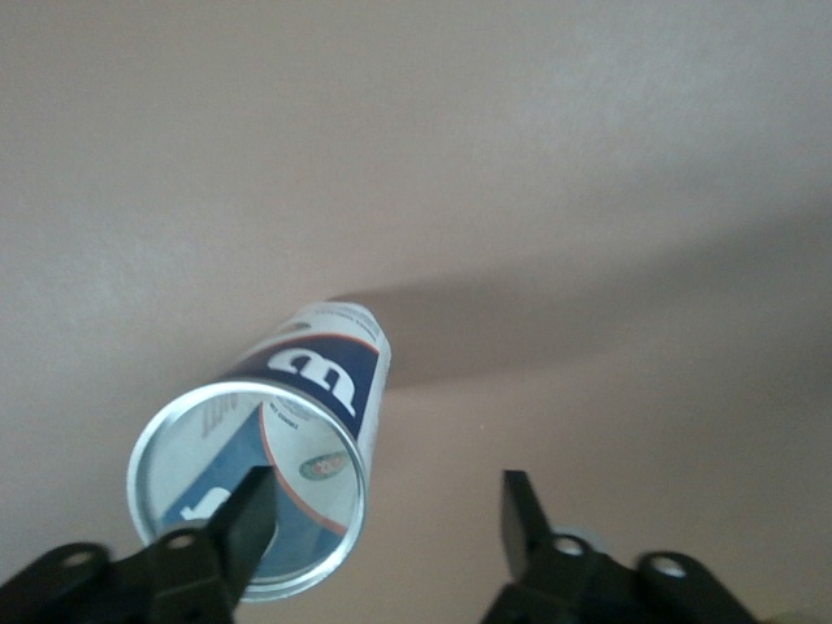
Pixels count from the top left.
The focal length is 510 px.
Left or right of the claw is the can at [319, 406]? left
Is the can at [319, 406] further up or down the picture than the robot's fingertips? up
